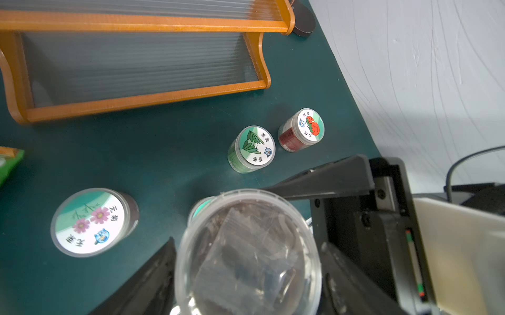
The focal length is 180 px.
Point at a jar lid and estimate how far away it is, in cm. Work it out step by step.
Location: (90, 218)
Opposite edges: (76, 192), (103, 251)
Span in pixels = √((103 − 76)² + (251 − 192)²) = 65 px
Physical span ≈ 8.3 cm
Distance from the camera = focal length × physical span ÷ span in pixels = 180 × 8.3 ÷ 65 = 23.0 cm
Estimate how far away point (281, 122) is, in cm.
49.6
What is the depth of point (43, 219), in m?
0.286
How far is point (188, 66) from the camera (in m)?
0.431
